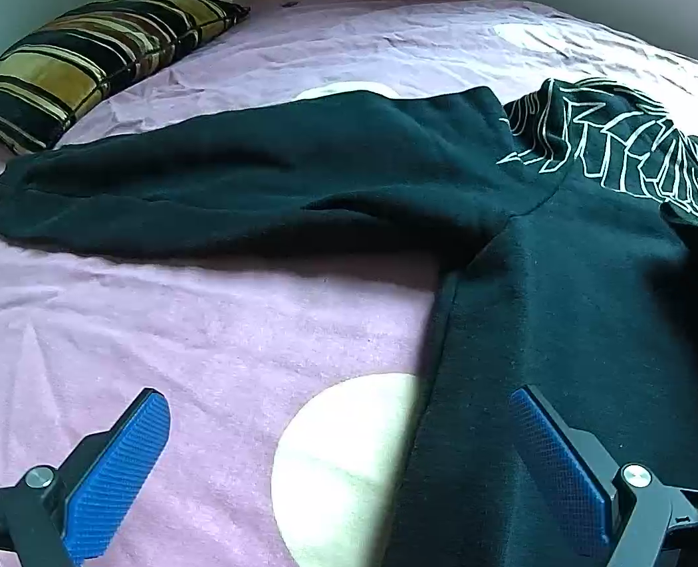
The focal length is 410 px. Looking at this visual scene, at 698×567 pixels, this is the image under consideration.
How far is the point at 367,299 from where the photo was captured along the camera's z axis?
0.609 feet

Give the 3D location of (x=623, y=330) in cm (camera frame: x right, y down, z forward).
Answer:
(12.7, 2.2, 15.9)

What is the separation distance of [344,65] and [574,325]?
1.064 feet

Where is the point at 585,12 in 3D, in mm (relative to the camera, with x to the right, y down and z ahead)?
(451, -509, 558)

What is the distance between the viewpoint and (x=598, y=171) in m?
0.232

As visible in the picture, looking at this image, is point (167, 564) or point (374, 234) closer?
point (167, 564)

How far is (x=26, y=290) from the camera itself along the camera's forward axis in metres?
0.195

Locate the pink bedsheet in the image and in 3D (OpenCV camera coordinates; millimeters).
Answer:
(139, 351), at (-95, 31, 168)

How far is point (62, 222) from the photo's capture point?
0.223 m

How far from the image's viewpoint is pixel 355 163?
23.2 cm

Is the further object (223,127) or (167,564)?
(223,127)

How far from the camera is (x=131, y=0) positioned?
419mm

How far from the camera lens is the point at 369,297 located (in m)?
0.186

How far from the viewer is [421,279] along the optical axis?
192 millimetres

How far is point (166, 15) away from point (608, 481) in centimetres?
59.0

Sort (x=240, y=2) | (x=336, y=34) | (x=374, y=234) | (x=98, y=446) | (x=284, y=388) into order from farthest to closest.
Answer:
(x=240, y=2) > (x=336, y=34) > (x=374, y=234) > (x=284, y=388) > (x=98, y=446)

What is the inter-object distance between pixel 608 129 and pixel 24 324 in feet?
1.333

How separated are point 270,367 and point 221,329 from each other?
31 mm
